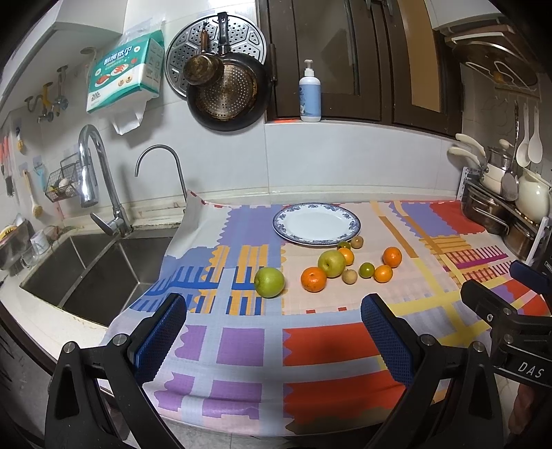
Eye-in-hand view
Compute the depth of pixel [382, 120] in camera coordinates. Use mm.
545 millimeters

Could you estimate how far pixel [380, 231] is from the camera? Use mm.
486 millimeters

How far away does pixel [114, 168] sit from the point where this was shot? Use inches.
22.5 inches

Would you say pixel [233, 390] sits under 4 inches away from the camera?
Nope

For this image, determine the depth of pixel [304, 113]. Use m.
0.509 meters

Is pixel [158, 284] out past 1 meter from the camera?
Nope

